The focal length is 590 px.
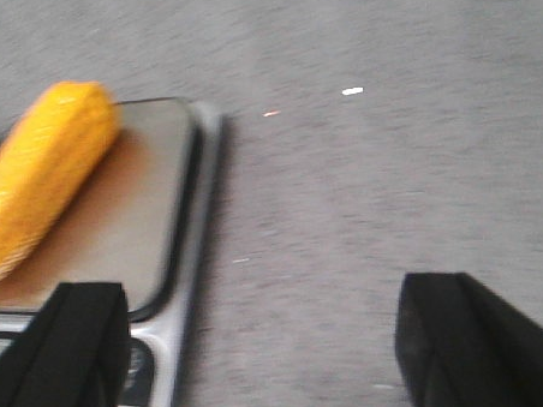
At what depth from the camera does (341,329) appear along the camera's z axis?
296 mm

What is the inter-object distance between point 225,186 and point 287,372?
0.120 m

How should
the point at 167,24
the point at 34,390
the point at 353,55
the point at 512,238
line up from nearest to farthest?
the point at 34,390
the point at 512,238
the point at 353,55
the point at 167,24

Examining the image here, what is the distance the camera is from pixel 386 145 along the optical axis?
346 millimetres

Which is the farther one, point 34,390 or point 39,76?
point 39,76

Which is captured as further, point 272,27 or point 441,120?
point 272,27

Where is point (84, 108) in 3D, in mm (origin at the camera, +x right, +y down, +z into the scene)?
(-102, -52, 318)

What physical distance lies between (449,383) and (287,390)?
19.8 cm

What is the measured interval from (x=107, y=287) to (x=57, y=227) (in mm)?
241

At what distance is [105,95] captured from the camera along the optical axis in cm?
32.8

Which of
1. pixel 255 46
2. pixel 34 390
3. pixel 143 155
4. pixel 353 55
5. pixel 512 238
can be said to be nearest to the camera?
pixel 34 390

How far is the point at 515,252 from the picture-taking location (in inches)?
11.60

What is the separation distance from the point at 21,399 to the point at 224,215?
27.2 centimetres

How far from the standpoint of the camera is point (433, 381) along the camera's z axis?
106 millimetres

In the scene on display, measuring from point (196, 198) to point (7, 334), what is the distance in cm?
12.2

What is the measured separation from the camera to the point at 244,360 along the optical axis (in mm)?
300

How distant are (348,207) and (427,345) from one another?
22.3 centimetres

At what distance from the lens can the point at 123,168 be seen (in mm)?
340

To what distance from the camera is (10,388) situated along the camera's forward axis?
0.263 ft

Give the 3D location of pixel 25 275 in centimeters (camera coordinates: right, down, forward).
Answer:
(-13.2, 3.9, 31.9)

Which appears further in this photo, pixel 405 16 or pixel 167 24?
pixel 167 24

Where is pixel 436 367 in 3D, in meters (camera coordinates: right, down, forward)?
(0.028, 0.028, 0.105)

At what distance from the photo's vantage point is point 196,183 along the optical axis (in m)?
0.340
